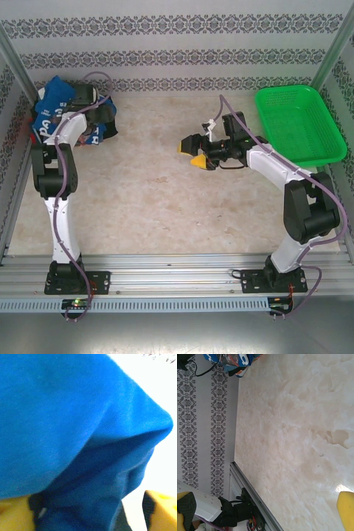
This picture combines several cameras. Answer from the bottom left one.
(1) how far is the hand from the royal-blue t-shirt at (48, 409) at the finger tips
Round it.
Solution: 6 cm.
